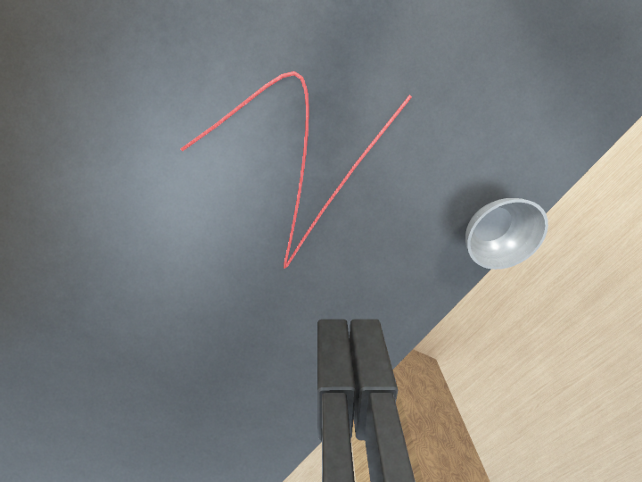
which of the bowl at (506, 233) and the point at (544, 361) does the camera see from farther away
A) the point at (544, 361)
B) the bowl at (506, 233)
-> A)
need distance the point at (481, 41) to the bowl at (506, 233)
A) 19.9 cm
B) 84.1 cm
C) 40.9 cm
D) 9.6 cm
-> A)
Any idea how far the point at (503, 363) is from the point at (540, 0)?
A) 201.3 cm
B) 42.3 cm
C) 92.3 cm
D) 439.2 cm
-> A)
